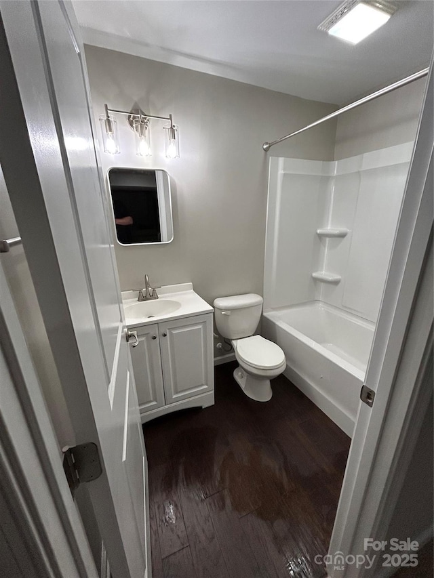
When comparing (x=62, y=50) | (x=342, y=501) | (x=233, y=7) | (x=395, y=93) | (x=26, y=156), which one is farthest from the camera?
(x=395, y=93)

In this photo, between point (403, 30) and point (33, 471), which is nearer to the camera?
point (33, 471)

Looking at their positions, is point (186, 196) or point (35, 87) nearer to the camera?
point (35, 87)

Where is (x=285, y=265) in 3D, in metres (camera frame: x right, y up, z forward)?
(0.69, 0.24, 2.36)

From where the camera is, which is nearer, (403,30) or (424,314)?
(424,314)

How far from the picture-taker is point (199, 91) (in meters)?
1.69

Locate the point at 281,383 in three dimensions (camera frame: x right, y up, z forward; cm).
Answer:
(58, -85, 208)

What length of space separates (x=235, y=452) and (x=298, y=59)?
2589 millimetres

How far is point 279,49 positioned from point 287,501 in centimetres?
262

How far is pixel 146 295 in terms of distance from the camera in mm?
1810

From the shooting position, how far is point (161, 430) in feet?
5.39

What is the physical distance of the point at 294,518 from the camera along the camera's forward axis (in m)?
1.16

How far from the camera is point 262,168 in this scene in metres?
2.01

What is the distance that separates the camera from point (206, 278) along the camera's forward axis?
6.78 feet

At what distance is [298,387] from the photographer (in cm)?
201

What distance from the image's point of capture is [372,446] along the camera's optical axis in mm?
730

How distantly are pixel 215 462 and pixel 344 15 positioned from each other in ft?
8.38

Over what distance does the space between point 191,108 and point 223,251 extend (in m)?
1.07

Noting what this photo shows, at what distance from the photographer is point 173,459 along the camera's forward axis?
4.75ft

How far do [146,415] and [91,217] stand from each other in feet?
4.82

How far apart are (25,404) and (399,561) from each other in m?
1.52

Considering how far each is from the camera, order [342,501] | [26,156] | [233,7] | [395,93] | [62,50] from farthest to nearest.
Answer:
[395,93], [233,7], [342,501], [62,50], [26,156]

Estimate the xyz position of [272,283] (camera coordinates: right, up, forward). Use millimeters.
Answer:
(560, 55, 2354)
